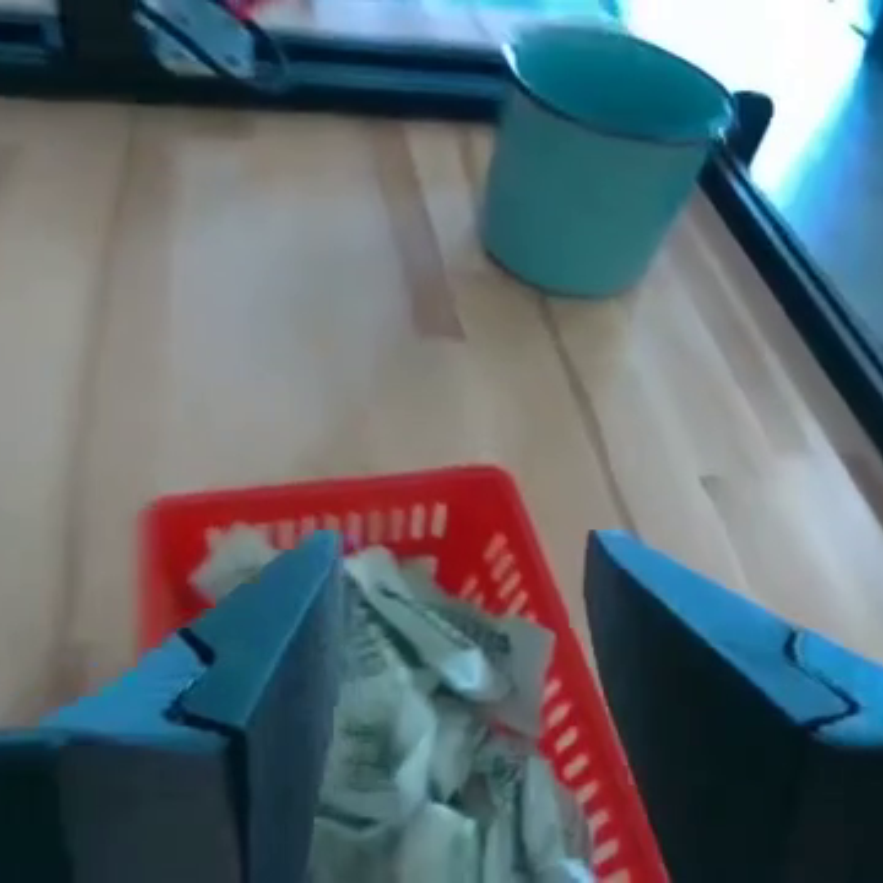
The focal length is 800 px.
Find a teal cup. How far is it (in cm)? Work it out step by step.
Position in the image: (661, 111)
Edges: (500, 119), (678, 208)
Apparent span = √((678 - 500)² + (208 - 119)²) = 199 px
Physical span ≈ 9.3 cm
Distance from the camera = focal length × physical span / apparent span = 800 × 9.3 / 199 = 37.4 cm
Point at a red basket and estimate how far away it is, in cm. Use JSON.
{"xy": [447, 513], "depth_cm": 25.7}
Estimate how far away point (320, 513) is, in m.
0.24
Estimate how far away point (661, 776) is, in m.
0.08
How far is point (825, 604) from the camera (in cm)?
30.7
